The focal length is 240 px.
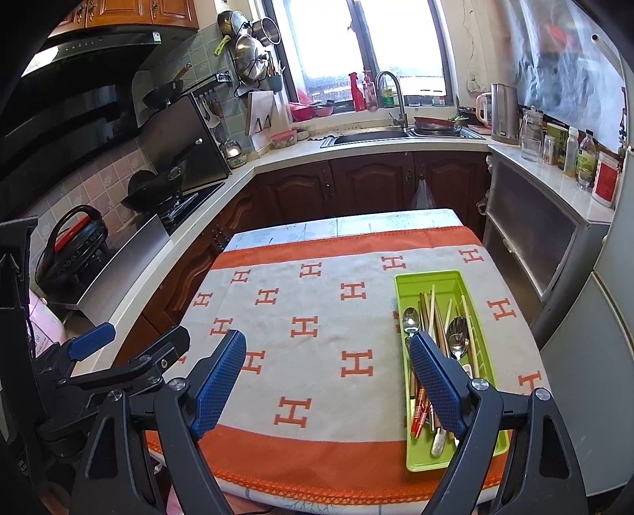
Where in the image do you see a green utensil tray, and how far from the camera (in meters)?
(408, 285), 0.399 meters

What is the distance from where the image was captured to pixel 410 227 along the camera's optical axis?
583 mm

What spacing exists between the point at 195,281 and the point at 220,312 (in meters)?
0.27

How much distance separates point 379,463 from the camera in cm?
22.1

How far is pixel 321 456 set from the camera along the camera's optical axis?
0.24 metres

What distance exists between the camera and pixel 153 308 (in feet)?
1.62

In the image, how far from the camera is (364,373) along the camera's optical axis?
12.78 inches

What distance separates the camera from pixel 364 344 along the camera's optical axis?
0.36 m

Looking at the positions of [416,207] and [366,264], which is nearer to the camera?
[366,264]

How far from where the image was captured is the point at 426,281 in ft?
1.28

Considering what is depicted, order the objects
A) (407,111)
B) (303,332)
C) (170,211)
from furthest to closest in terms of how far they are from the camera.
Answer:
(407,111), (170,211), (303,332)

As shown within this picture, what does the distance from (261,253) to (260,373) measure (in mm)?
340

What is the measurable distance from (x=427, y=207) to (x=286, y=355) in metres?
0.92

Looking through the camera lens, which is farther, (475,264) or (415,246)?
(415,246)

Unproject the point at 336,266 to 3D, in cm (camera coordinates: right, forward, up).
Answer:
(1.8, 51.7, 1.3)

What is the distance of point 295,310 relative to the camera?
44.4 cm

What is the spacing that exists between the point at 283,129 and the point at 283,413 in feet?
4.85

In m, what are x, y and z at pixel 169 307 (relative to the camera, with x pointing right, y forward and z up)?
(-0.429, 0.554, -0.095)
